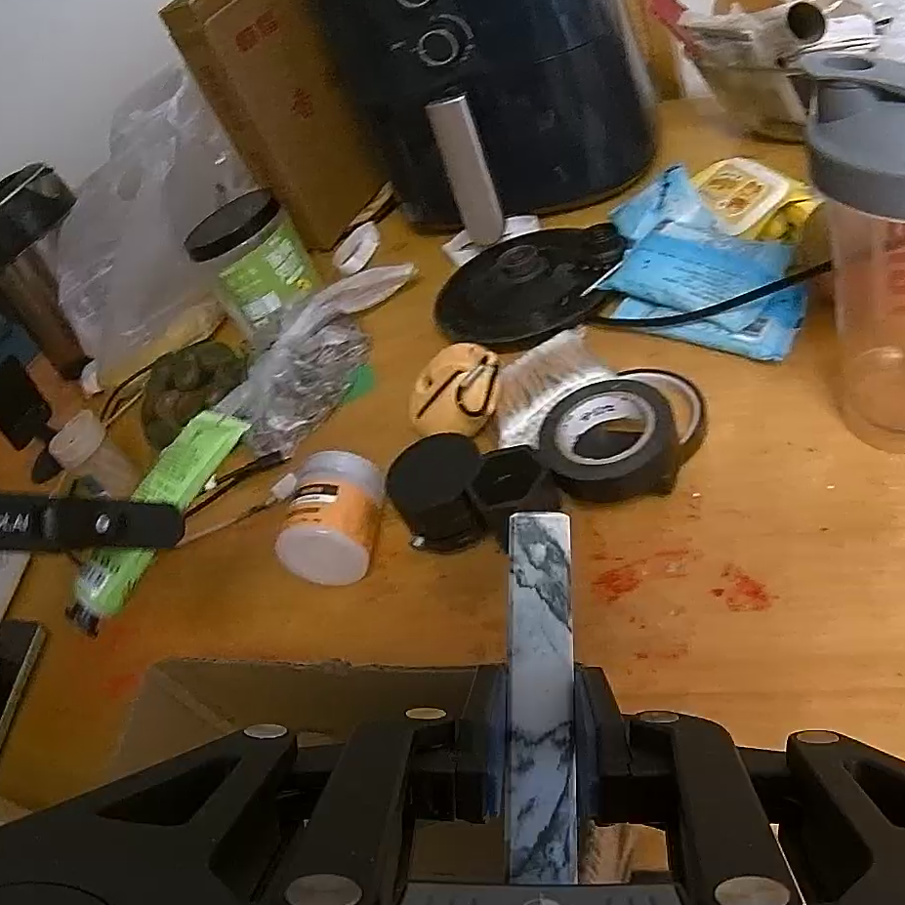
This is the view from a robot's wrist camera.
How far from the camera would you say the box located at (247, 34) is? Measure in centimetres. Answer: about 51.3 centimetres
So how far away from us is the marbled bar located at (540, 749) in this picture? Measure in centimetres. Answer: about 12.0 centimetres
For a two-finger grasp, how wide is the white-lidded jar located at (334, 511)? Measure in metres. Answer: about 0.053 metres
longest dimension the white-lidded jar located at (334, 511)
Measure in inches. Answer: about 3.1 inches
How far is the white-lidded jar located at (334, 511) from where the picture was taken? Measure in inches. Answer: about 15.9 inches
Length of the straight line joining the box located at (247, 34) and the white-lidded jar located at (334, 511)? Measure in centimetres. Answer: about 47.0 centimetres
